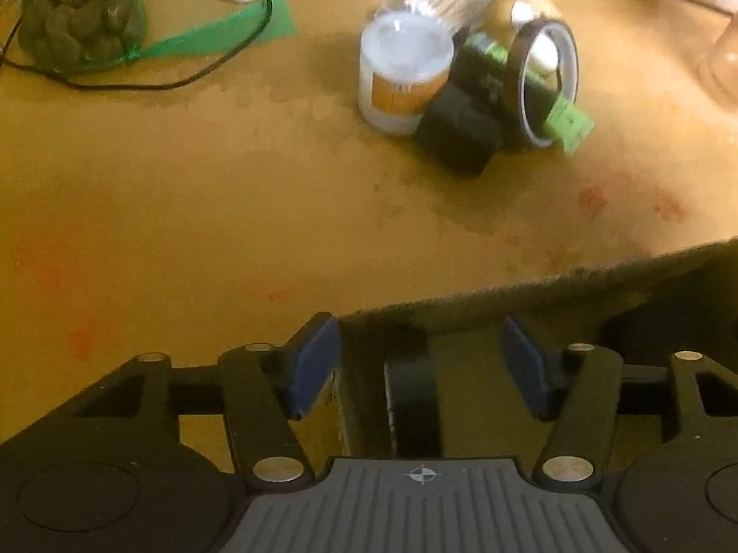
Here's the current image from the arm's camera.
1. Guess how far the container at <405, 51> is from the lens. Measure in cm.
About 26.9 cm
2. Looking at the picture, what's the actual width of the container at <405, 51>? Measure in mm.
About 51 mm
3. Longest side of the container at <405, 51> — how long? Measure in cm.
About 7.6 cm
